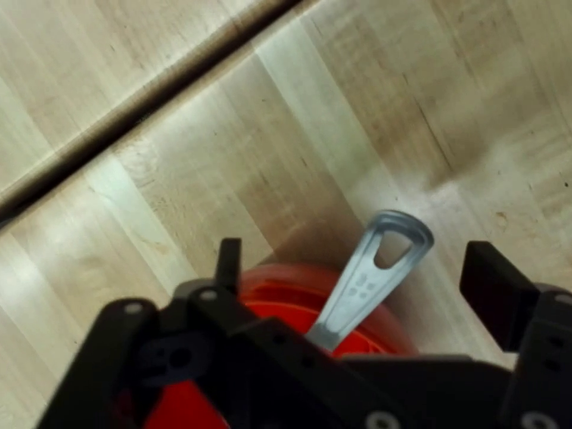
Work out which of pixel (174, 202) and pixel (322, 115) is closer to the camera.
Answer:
Pixel (322, 115).
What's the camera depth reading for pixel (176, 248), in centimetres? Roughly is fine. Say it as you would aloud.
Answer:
Twenty-seven centimetres.
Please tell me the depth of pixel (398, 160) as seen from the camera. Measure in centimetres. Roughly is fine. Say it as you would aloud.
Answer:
Twenty-three centimetres.
